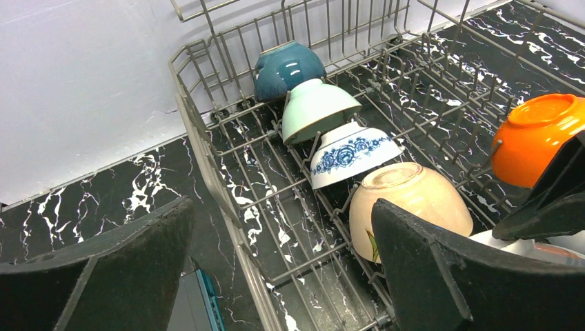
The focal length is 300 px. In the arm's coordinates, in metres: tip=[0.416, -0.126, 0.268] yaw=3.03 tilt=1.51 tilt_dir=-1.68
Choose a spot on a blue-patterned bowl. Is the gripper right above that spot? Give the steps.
Blue-patterned bowl: at (289, 65)
Where the gripper would land: (306, 307)
Offset right in the picture ≈ -0.008 m
Offset up in the picture ≈ 0.310 m
Picture right, in the arm's axes = (cos(yaw), sin(yaw)) = (cos(3.03), sin(3.03)) = (-0.994, 0.111)
Picture up, in the arm's axes = (-sin(yaw), cos(yaw)) = (-0.111, -0.994)
Move = offset right × picture right + offset up × picture up = -0.008 × (-0.994, 0.111) + 0.310 × (-0.111, -0.994) = (-0.026, -0.309) m
New position = tip + move = (0.416, -0.126) + (-0.026, -0.309) = (0.390, -0.435) m
Length of the move = √((-0.026)² + (-0.309)²) = 0.310 m
Lined up (within 0.02 m)? 0.310 ≥ 0.02, so no
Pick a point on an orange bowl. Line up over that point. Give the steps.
Orange bowl: at (545, 121)
Where the gripper would land: (306, 307)
Offset right in the picture ≈ 0.239 m
Offset up in the picture ≈ 0.126 m
Picture right, in the arm's axes = (cos(yaw), sin(yaw)) = (cos(3.03), sin(3.03)) = (-0.994, 0.111)
Picture up, in the arm's axes = (-sin(yaw), cos(yaw)) = (-0.111, -0.994)
Move = offset right × picture right + offset up × picture up = 0.239 × (-0.994, 0.111) + 0.126 × (-0.111, -0.994) = (-0.252, -0.099) m
New position = tip + move = (0.416, -0.126) + (-0.252, -0.099) = (0.164, -0.225) m
Length of the move = √((-0.252)² + (-0.099)²) = 0.271 m
Lined up before the move (within 0.02 m)? 0.271 ≥ 0.02, so no
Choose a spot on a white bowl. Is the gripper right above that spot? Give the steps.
White bowl: at (358, 147)
Where the gripper would land: (306, 307)
Offset right in the picture ≈ 0.067 m
Offset up in the picture ≈ 0.134 m
Picture right, in the arm's axes = (cos(yaw), sin(yaw)) = (cos(3.03), sin(3.03)) = (-0.994, 0.111)
Picture up, in the arm's axes = (-sin(yaw), cos(yaw)) = (-0.111, -0.994)
Move = offset right × picture right + offset up × picture up = 0.067 × (-0.994, 0.111) + 0.134 × (-0.111, -0.994) = (-0.081, -0.126) m
New position = tip + move = (0.416, -0.126) + (-0.081, -0.126) = (0.335, -0.252) m
Length of the move = √((-0.081)² + (-0.126)²) = 0.150 m
Lined up (within 0.02 m)? 0.150 ≥ 0.02, so no
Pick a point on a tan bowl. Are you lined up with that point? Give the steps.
Tan bowl: at (411, 185)
Where the gripper would land: (306, 307)
Offset right in the picture ≈ 0.103 m
Offset up in the picture ≈ 0.069 m
Picture right, in the arm's axes = (cos(yaw), sin(yaw)) = (cos(3.03), sin(3.03)) = (-0.994, 0.111)
Picture up, in the arm's axes = (-sin(yaw), cos(yaw)) = (-0.111, -0.994)
Move = offset right × picture right + offset up × picture up = 0.103 × (-0.994, 0.111) + 0.069 × (-0.111, -0.994) = (-0.110, -0.057) m
New position = tip + move = (0.416, -0.126) + (-0.110, -0.057) = (0.306, -0.183) m
Length of the move = √((-0.110)² + (-0.057)²) = 0.124 m
Lined up (within 0.02 m)? 0.124 ≥ 0.02, so no
